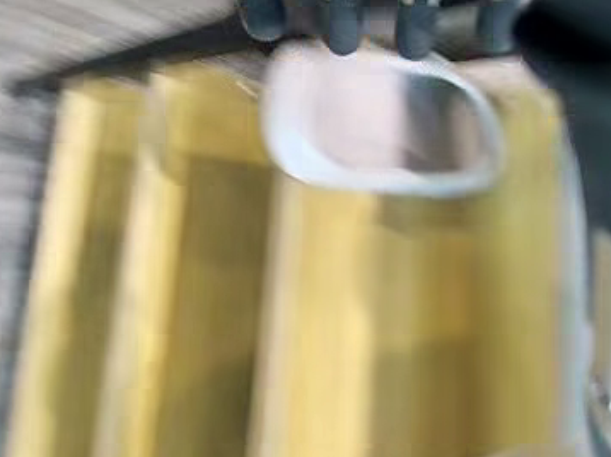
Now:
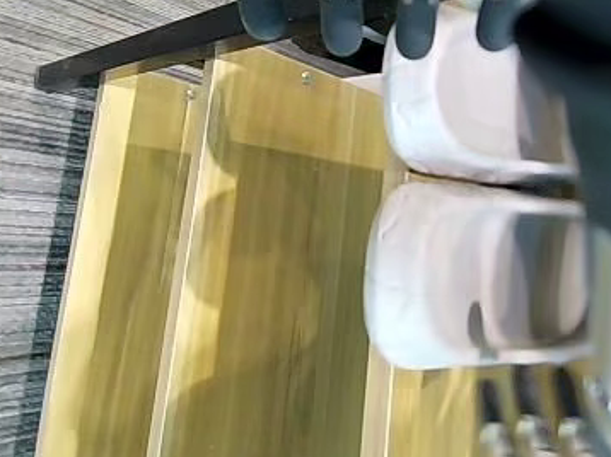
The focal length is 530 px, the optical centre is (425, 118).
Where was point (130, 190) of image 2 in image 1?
[95, 192]
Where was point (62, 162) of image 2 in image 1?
[32, 166]
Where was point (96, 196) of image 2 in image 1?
[63, 199]
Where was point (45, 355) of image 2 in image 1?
[17, 345]
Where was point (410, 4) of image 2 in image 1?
on the gripper
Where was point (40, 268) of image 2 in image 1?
[14, 263]
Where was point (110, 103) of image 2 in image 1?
[75, 112]
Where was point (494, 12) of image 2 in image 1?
on the gripper
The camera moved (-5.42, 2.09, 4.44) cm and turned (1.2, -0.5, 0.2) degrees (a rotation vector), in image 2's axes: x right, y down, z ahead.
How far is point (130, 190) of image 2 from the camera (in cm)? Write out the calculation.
In image 1: (95, 192)
Lens distortion: small
Corrected for the turn = (95, 192) rotated by (-1.2, 0.5, -0.2) degrees = (101, 204)
Parallax in x = 101 − 130 = -29 px
Pixels from centre = 101 − 425 = -324 px
Depth = (focal length × move right − pixels from centre × move ahead) / parallax = (530 × (-5.42) − (-324) × 4.44) / (-29) = (-2872.6 − (-1438.56)) / (-29) = -1434.04 / (-29) = 49.4 cm
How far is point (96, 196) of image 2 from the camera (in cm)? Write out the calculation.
In image 1: (63, 199)
Lens distortion: small
Corrected for the turn = (63, 199) rotated by (-1.2, 0.5, -0.2) degrees = (69, 211)
Parallax in x = 69 − 96 = -27 px
Pixels from centre = 69 − 425 = -356 px
Depth = (focal length × move right − pixels from centre × move ahead) / parallax = (530 × (-5.42) − (-356) × 4.44) / (-27) = (-2872.6 − (-1580.64)) / (-27) = -1291.96 / (-27) = 47.9 cm
